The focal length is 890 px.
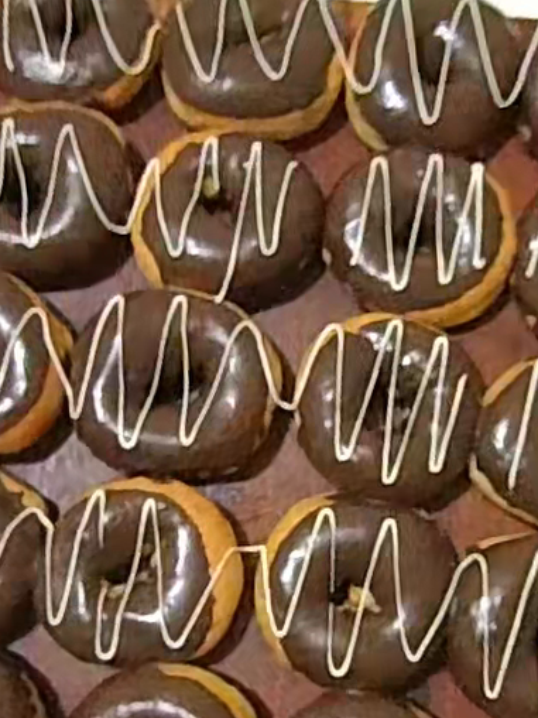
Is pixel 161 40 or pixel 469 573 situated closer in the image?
pixel 469 573

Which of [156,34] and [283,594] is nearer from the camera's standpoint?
[283,594]

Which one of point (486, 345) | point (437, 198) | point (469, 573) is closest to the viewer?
point (469, 573)

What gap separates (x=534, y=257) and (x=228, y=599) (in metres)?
0.234

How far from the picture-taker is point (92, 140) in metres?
0.481

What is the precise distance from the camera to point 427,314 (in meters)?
0.452

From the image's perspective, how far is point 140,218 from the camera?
1.563 ft

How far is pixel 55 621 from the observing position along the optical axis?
1.388 feet

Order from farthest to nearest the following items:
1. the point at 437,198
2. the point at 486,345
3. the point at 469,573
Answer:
1. the point at 486,345
2. the point at 437,198
3. the point at 469,573

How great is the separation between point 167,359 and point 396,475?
0.126 meters

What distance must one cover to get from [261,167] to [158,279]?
7.8cm

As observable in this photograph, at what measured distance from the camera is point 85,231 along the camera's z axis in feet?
1.587

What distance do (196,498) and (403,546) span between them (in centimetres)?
10.3

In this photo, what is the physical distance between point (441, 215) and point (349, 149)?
0.080 meters

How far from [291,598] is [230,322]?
0.140 m

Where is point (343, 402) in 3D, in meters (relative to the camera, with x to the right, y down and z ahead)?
(0.037, 0.022, 0.437)

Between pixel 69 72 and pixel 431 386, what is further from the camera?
pixel 69 72

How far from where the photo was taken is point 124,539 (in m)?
0.430

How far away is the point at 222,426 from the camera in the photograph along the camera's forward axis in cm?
44.0

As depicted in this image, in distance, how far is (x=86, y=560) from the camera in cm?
42.6

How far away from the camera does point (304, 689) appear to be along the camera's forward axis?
44.2 cm

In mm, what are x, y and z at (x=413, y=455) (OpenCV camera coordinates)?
(70, 47, 428)

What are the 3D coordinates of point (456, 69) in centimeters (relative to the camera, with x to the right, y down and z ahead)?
(10.0, -15.1, 48.3)
